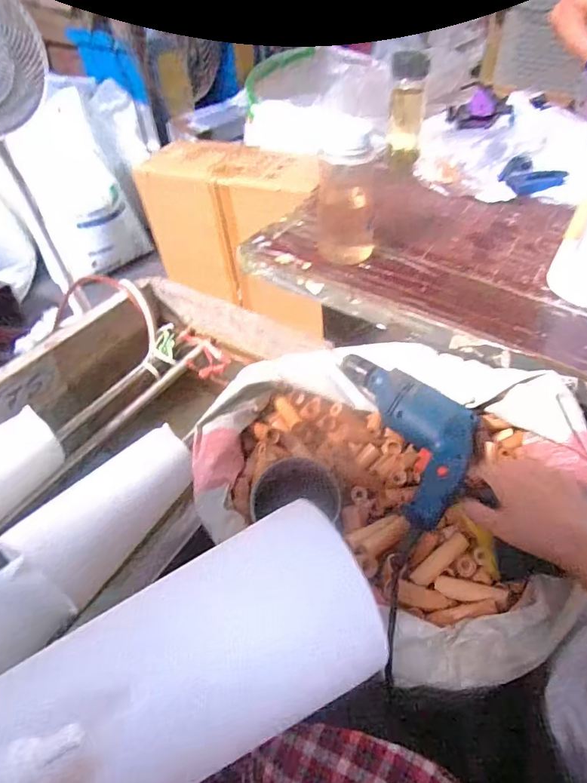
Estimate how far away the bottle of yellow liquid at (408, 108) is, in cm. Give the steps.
Edges: (411, 49), (404, 167)
True size ≈ 23.6 cm
Size in the image = sqrt((411 - 404)^2 + (167 - 49)^2) = 118 px
Focal length ≈ 470 px
Distance = focal length * true size / size in the image = 470 * 23.6 / 118 = 94.0 cm
